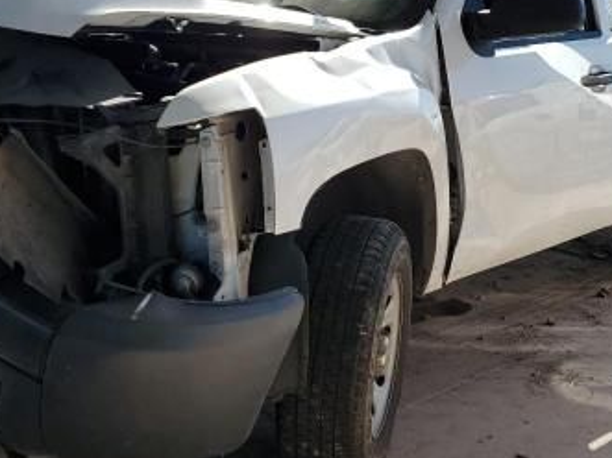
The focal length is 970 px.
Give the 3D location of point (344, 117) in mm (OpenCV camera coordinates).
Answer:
(113, -326, 2804)

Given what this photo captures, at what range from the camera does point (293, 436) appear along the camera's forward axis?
3.00m

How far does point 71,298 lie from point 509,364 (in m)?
2.37

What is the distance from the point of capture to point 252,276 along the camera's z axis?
2.66 m

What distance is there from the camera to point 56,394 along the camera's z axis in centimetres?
241

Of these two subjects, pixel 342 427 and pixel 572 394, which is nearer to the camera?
pixel 342 427

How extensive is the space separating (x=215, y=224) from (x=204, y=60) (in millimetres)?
738

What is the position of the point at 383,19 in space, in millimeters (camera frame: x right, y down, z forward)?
(285, -769, 3511)

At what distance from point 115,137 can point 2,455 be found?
90cm

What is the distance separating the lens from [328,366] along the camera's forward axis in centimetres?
289

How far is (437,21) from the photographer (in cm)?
348

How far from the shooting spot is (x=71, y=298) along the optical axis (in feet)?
8.52

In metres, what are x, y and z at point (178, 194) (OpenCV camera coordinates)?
(-0.34, -0.09, 2.58)

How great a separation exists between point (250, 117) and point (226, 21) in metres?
0.28

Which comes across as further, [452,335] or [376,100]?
[452,335]

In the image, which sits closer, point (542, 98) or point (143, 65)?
point (143, 65)

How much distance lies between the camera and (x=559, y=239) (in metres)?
4.32

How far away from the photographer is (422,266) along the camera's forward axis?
11.5ft

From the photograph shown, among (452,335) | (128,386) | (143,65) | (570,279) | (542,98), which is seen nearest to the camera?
(128,386)

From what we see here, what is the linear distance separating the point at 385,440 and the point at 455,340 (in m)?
1.46

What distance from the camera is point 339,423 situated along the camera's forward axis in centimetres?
295

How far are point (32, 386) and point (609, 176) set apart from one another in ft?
9.57

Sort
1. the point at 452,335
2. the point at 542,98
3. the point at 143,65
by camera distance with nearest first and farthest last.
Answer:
the point at 143,65 < the point at 542,98 < the point at 452,335
